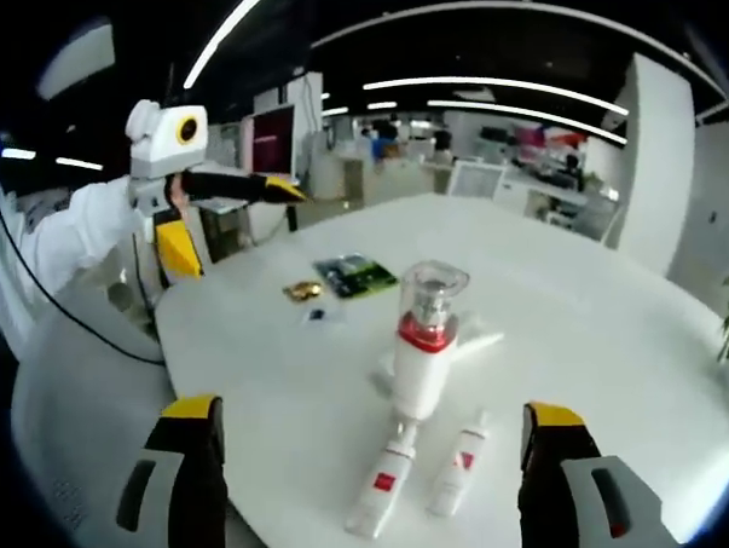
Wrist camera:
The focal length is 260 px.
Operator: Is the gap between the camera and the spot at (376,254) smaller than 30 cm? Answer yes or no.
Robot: No
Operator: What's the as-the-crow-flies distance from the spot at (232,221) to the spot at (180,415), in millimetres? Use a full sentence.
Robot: The vector from the spot at (232,221) to the spot at (180,415) has a length of 2493 mm.
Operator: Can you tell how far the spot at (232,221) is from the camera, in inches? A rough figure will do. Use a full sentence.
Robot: The spot at (232,221) appears at a camera distance of 86 in.
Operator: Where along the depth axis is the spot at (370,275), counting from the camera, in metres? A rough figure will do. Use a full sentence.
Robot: The distance from the camera to the spot at (370,275) is 0.49 m.
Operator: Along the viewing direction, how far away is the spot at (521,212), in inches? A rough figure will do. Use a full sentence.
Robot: The z-distance from the camera to the spot at (521,212) is 80 in.
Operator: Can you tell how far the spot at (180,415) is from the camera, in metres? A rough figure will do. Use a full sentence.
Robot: The spot at (180,415) lies at roughly 0.07 m from the camera.
